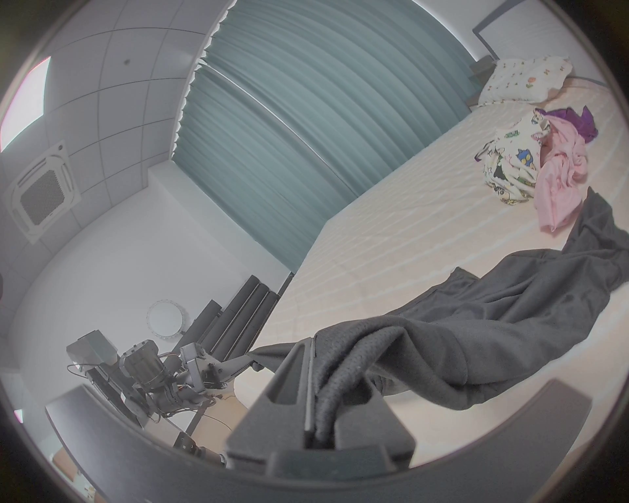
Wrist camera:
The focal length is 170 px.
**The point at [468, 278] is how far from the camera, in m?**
Approximately 0.220 metres

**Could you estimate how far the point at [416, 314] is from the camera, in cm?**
Approximately 24.4 centimetres

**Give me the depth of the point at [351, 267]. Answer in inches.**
Approximately 24.0 inches

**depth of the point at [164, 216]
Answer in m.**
Approximately 1.966 metres

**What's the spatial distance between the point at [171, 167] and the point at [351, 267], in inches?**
Approximately 125.3 inches

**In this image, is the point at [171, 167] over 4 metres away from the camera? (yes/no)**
No

